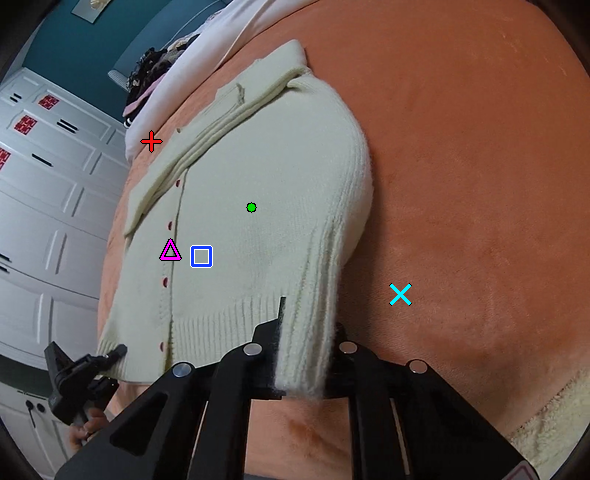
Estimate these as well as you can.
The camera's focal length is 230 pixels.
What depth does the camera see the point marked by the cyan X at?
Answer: About 11.1 cm from the camera.
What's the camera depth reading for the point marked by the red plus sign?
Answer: The point marked by the red plus sign sits about 76.0 cm away.
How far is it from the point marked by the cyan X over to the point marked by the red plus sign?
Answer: Roughly 104.8 cm in a straight line.
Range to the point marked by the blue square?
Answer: It's roughly 21.4 cm from the lens.
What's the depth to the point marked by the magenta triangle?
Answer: Approximately 25.9 cm.
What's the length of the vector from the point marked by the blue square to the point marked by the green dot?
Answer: Somewhere around 7.3 cm.
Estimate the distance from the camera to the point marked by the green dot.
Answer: Looks like 19.4 cm.
